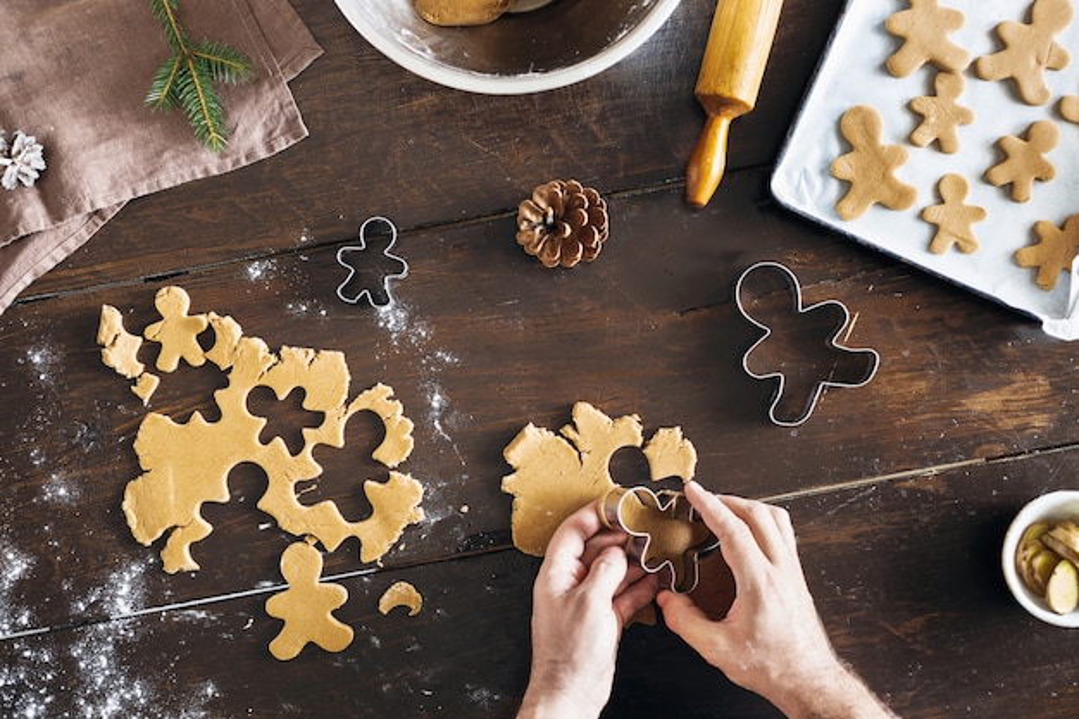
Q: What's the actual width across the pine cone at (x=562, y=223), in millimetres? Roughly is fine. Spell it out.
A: sixty-one millimetres
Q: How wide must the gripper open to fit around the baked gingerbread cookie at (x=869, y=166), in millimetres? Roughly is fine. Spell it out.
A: fifty-two millimetres
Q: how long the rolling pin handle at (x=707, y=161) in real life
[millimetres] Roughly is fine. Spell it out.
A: sixty-four millimetres
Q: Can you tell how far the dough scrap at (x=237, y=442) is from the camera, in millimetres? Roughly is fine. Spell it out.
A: one thousand seventy-seven millimetres
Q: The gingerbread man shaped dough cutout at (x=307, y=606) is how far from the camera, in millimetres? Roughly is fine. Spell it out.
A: one thousand seventy-five millimetres
